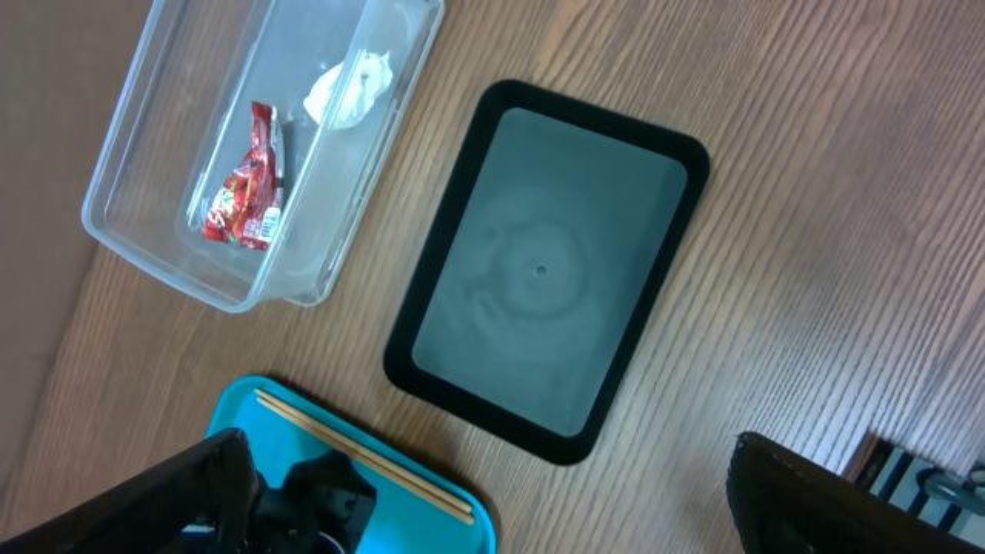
The sideways correction needed to align the end effector with the wooden chopstick @ (425, 490) is two inches left.
The remaining forward travel before the fingers are even with the wooden chopstick @ (425, 490) is ten inches.
The gripper-frame vertical offset from the gripper line to the wooden chopstick @ (425, 490) comes out to twelve inches down.
